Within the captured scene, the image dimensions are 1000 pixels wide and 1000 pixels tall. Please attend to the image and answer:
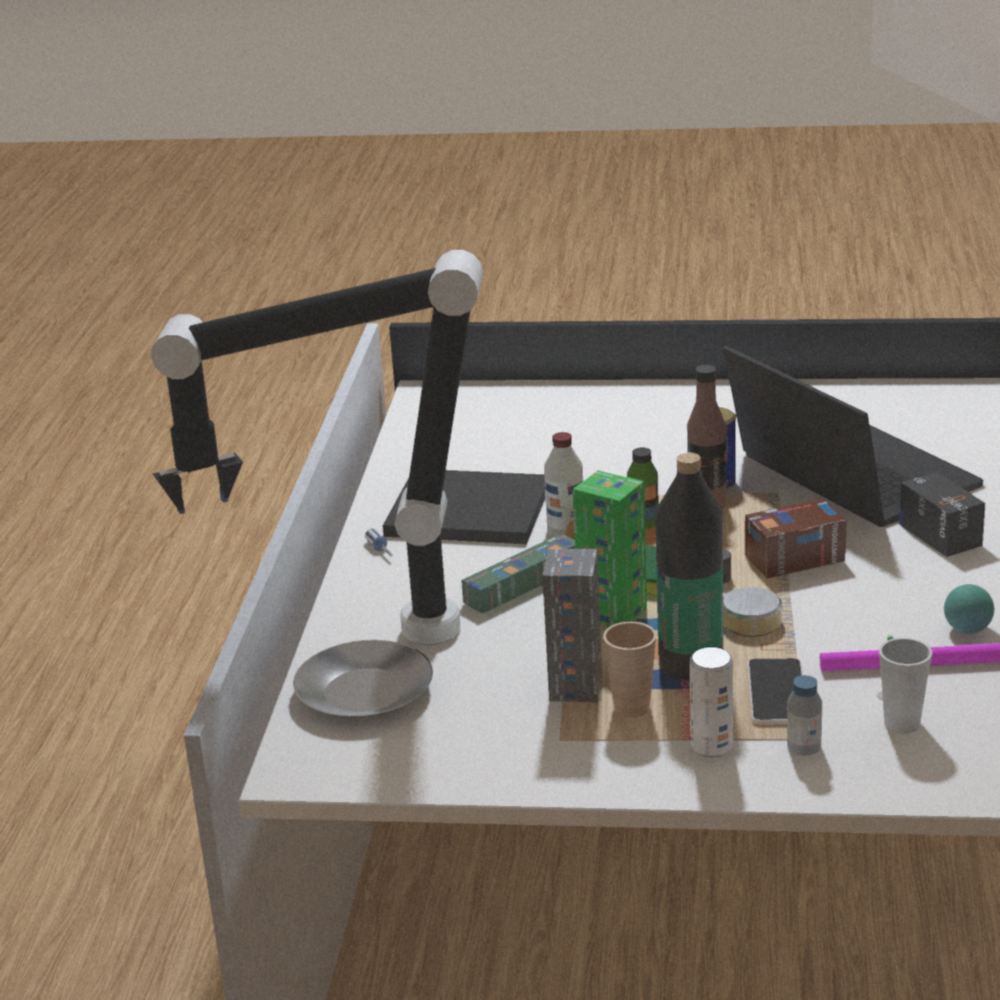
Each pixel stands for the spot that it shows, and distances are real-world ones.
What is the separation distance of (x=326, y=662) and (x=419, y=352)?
975 mm

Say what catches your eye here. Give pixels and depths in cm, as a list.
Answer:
- phone (771, 688): 258.4 cm

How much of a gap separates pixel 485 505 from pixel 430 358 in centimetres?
54.2

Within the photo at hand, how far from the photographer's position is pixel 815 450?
3.020 meters

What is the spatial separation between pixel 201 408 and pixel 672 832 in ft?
4.224

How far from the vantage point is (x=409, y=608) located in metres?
2.771

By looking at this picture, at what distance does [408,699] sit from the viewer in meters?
2.595

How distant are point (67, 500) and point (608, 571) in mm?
2336

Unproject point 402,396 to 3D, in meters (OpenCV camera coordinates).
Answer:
(-0.174, -0.185, 3.498)

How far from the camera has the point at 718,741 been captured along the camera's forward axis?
2.453m

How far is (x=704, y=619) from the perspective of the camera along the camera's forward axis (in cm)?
258.7

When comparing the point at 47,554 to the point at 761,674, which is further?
the point at 47,554

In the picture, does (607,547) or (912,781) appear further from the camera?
(607,547)

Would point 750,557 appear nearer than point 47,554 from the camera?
Yes

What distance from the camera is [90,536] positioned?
4.551 meters

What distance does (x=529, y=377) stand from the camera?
3.528 meters

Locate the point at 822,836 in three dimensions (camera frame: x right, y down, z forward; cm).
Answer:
(56.1, 58.6, 341.2)

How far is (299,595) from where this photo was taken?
115.10 inches
